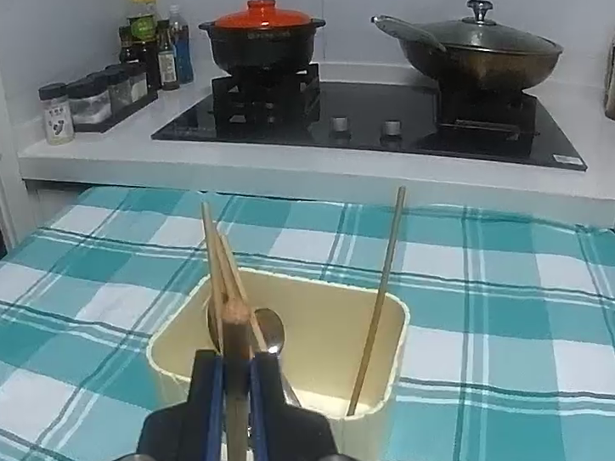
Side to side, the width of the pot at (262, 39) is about 8 inches.
